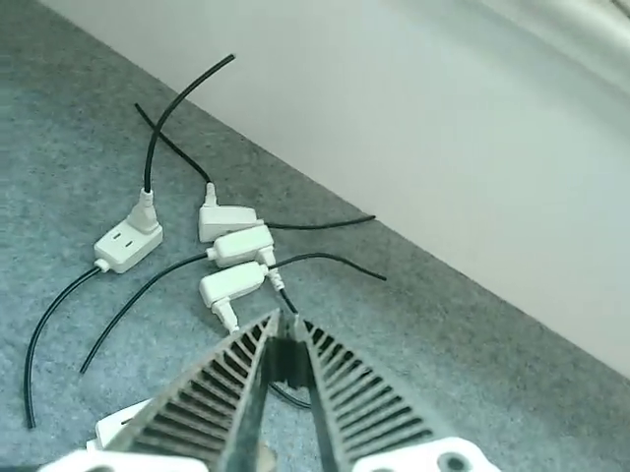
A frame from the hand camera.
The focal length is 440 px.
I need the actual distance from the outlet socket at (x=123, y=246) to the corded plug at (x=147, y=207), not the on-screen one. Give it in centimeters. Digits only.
3.6
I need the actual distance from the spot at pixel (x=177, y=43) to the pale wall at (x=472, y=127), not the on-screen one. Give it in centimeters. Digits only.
30.6
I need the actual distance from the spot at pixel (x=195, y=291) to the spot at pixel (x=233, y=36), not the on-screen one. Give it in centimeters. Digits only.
24.0
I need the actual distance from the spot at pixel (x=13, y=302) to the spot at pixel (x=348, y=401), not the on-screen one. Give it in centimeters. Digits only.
33.3
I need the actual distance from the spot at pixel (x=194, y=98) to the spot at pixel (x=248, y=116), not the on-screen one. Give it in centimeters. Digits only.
7.1
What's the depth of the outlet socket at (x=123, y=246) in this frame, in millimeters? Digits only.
353
